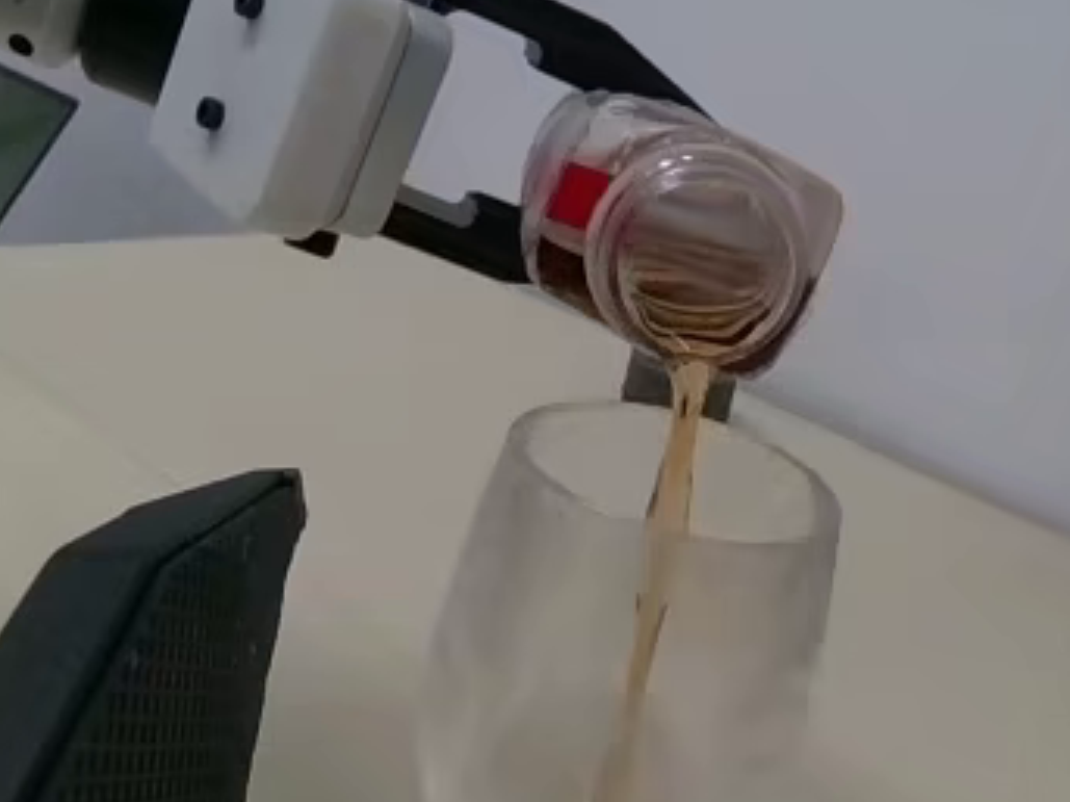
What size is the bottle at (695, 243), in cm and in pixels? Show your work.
Actual size ≈ 5.9 cm
Opposite edges: (529, 160), (810, 301)
Apparent size = √((810 - 529)² + (301 - 160)²) = 314 px
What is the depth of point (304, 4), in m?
0.187
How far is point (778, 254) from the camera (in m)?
0.208
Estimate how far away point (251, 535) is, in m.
0.088
